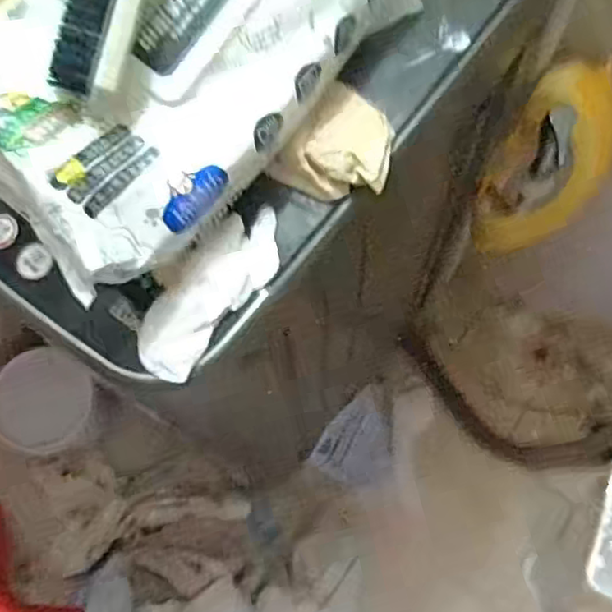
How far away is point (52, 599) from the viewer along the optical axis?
1100 mm

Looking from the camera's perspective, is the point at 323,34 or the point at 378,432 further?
the point at 378,432

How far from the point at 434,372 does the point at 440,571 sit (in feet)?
1.067

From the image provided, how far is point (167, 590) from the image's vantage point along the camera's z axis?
97.6 centimetres

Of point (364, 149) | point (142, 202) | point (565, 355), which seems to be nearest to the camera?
point (142, 202)

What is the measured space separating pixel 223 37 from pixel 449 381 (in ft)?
3.065

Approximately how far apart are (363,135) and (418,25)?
0.307 feet

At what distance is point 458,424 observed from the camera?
117.4 cm

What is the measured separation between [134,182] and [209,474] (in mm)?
849

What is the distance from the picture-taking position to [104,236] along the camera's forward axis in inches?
12.62

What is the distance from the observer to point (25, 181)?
0.315 meters

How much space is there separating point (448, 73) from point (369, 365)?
807 mm

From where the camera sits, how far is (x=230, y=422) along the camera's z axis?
1.139 metres

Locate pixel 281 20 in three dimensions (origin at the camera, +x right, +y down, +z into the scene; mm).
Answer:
(-13, -154, 346)

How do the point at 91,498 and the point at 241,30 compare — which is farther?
the point at 91,498

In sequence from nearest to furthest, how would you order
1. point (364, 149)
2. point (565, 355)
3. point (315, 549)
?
point (364, 149)
point (315, 549)
point (565, 355)

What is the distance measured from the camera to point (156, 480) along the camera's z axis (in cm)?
112.2

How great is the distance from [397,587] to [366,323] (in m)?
0.433

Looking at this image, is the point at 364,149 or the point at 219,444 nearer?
the point at 364,149

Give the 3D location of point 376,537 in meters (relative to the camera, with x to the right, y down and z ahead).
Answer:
(0.116, 0.379, 1.111)

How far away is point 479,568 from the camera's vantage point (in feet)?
3.716

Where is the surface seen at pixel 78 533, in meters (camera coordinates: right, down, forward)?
(-0.381, 0.379, 1.123)

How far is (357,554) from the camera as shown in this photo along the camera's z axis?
109.9 centimetres
